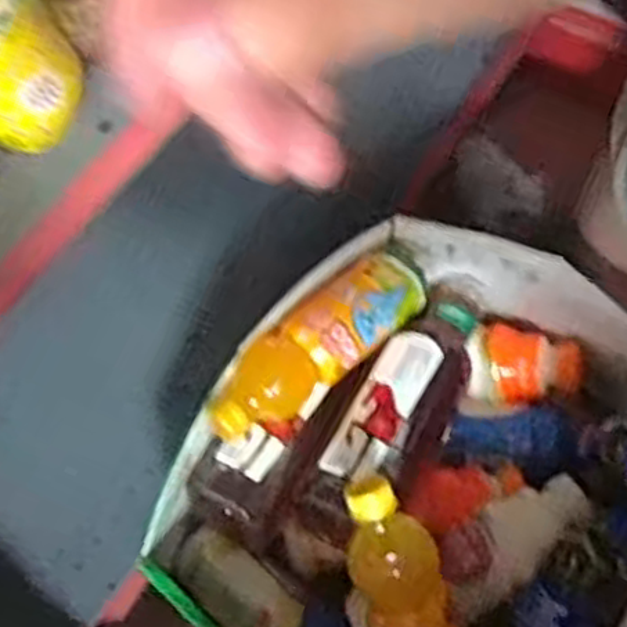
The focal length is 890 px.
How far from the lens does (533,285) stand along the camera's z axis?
75.1cm

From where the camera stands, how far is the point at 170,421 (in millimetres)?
865

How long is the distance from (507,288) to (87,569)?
0.450 metres

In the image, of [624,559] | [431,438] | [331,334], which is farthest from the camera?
[431,438]

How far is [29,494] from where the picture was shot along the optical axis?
2.702ft

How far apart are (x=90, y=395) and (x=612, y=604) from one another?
0.490 metres

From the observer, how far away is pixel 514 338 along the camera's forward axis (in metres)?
0.782

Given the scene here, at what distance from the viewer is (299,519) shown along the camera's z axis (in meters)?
0.719

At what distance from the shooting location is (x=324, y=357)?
2.223 feet

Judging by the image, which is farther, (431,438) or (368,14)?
(431,438)

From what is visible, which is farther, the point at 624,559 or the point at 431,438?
the point at 431,438

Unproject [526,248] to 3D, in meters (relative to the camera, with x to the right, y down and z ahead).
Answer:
(0.175, -0.054, 0.728)

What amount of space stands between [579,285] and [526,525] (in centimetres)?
19.5

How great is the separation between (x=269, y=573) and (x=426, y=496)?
0.140 m

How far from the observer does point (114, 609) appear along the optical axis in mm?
814

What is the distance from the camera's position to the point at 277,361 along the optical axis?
2.224ft

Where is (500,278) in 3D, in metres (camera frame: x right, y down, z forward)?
(0.161, -0.030, 0.763)

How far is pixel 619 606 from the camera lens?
1.992 feet

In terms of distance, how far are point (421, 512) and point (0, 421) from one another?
0.392 m

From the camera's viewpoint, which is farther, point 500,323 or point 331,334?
point 500,323

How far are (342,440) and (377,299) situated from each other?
0.112 metres

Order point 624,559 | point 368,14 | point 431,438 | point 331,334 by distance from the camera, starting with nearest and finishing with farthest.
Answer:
point 368,14 → point 624,559 → point 331,334 → point 431,438

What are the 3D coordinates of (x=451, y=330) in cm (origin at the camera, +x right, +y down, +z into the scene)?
(11.5, 1.4, 74.1)
